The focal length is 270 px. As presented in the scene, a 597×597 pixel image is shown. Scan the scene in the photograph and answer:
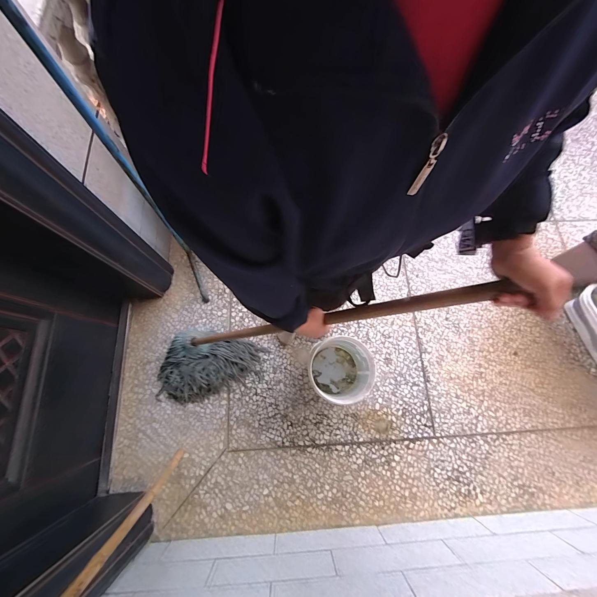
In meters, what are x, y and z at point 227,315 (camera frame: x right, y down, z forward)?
(-0.337, 0.082, 1.272)

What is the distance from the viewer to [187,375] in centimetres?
111.9

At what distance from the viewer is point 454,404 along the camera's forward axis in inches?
46.70

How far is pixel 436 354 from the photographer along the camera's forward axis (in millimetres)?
1250

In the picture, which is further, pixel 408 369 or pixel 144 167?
pixel 408 369

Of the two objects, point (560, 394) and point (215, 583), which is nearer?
point (215, 583)

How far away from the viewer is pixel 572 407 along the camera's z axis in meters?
1.18

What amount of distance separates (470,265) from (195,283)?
4.551 ft

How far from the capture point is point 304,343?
4.099 ft

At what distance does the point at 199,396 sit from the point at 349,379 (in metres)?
0.66

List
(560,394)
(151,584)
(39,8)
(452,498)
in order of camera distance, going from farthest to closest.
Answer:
(560,394) → (452,498) → (151,584) → (39,8)

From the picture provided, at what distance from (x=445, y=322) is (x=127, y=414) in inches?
58.37

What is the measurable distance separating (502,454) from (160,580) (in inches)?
51.87

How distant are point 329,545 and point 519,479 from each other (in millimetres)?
815

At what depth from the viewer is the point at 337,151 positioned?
0.17m

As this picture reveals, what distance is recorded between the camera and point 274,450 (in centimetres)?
111.9

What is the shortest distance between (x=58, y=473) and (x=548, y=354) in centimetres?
199.2

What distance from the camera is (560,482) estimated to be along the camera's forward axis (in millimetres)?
1098

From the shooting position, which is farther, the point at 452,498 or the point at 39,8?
the point at 452,498

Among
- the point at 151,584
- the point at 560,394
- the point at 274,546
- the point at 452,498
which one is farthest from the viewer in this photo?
the point at 560,394

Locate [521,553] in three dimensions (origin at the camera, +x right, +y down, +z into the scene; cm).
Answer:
(70.5, 80.6, 85.3)

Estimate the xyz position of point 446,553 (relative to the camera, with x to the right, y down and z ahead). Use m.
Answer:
(0.472, 0.815, 0.861)

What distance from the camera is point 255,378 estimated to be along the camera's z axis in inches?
47.31
